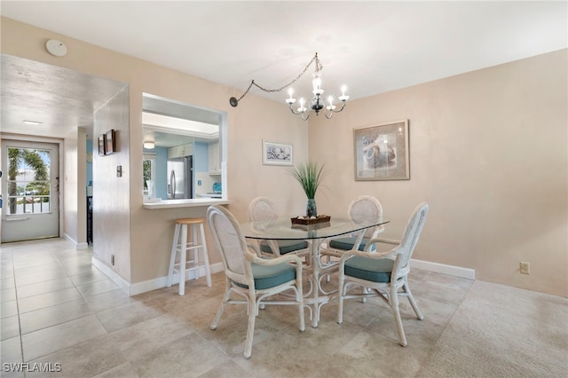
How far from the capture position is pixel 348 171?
428 cm

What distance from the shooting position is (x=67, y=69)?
7.82ft

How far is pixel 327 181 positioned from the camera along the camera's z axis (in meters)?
4.55

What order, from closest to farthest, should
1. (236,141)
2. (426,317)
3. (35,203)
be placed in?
1. (426,317)
2. (236,141)
3. (35,203)

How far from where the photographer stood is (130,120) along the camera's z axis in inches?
109

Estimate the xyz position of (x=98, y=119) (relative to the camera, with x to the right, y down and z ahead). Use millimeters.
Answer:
(-2529, -948, 3686)

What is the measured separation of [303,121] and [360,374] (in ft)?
12.7

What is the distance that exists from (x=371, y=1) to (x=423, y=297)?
2.63m

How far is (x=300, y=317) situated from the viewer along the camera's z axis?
6.77 ft

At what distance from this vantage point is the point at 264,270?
202 cm

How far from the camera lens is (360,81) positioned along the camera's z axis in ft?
11.3

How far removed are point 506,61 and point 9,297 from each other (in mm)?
5710

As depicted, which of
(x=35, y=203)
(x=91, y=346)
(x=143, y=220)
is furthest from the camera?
(x=35, y=203)

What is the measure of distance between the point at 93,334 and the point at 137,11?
2453mm

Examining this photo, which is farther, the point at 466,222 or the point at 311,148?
the point at 311,148

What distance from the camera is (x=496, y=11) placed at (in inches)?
81.7

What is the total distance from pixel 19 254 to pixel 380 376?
570 cm

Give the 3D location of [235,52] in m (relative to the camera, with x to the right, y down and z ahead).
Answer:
(-0.48, -1.34, 2.67)

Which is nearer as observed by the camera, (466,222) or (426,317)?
(426,317)

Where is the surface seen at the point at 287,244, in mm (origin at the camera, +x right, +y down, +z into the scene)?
(43, 600, 2932)

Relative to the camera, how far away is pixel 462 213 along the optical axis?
10.7 ft

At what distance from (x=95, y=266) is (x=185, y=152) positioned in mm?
3576

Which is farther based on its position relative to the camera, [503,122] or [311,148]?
[311,148]
